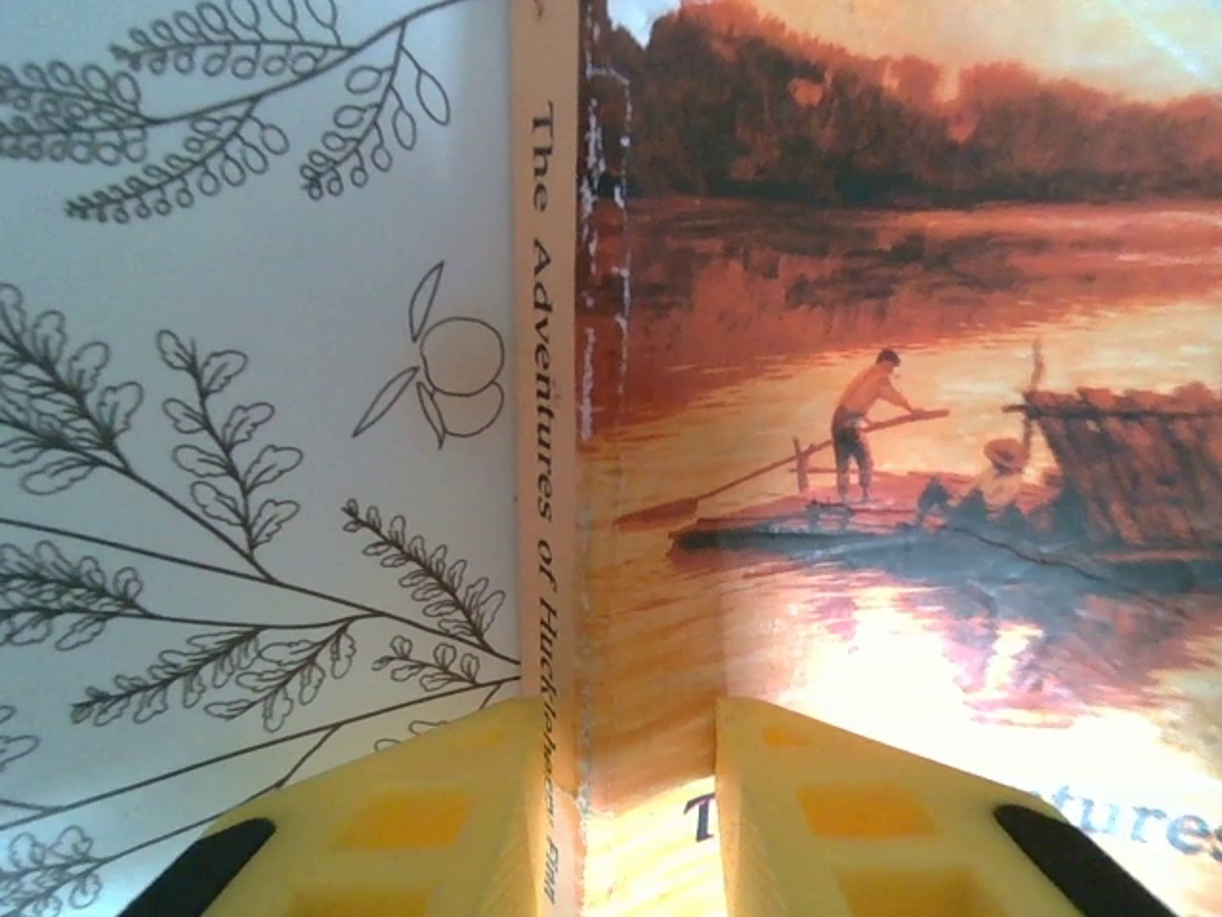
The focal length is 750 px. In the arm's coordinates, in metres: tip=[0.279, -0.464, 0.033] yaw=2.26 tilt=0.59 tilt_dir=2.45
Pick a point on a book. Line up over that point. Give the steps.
Book: pixel (871, 344)
Going straight down, the gripper lands at: (631, 731)
Offset right in the picture ≈ 0.024 m
Offset up in the picture ≈ 0.048 m
Picture right, in the arm's axes = (cos(yaw), sin(yaw)) = (cos(2.26), sin(2.26)) = (-0.636, 0.772)
Picture up, in the arm's axes = (-sin(yaw), cos(yaw)) = (-0.772, -0.636)
Move = offset right × picture right + offset up × picture up = 0.024 × (-0.636, 0.772) + 0.048 × (-0.772, -0.636) = (-0.052, -0.012) m
Goal = tip + move = (0.279, -0.464) + (-0.052, -0.012) = (0.227, -0.476) m
Length of the move = √((-0.052)² + (-0.012)²) = 0.053 m
Lined up already (within 0.02 m)? 0.053 ≥ 0.02, so no
